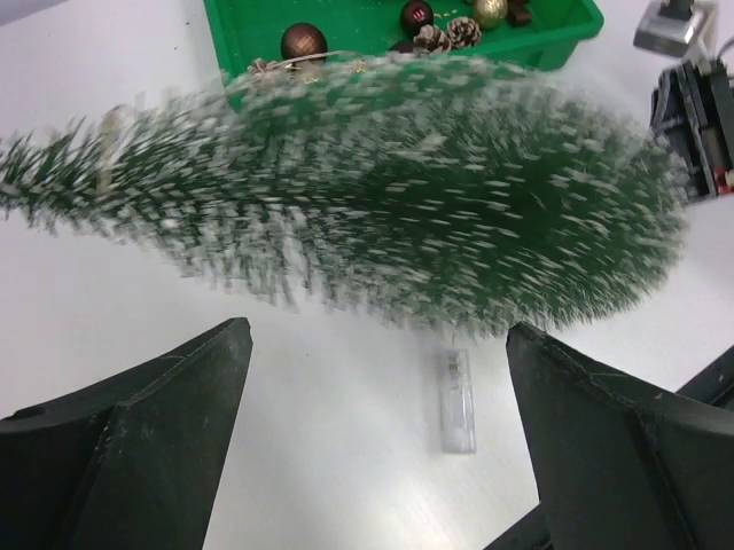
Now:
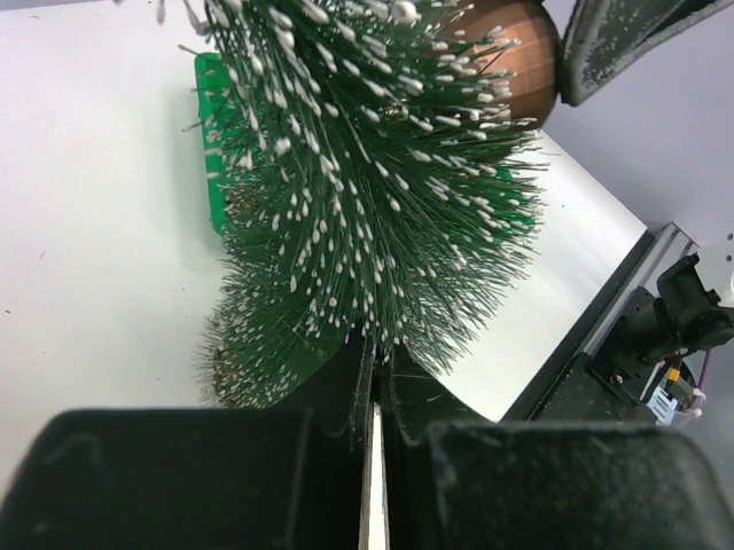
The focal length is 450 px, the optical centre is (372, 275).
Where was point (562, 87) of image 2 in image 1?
moved
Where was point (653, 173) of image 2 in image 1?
out of view
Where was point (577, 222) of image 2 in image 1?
out of view
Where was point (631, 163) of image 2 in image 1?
out of view
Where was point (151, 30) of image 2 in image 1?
out of view
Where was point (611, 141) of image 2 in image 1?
out of view
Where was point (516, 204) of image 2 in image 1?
moved
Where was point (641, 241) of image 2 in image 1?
out of view
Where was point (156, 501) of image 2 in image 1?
on the gripper
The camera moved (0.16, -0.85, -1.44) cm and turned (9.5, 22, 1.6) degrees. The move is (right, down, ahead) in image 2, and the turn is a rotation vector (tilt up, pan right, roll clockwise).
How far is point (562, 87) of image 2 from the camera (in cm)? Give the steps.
In image 1: it moved, so can't triangulate
Estimated depth: about 11.1 cm
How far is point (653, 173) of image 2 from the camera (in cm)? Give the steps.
In image 1: out of view, so can't triangulate
Estimated depth: about 75.1 cm
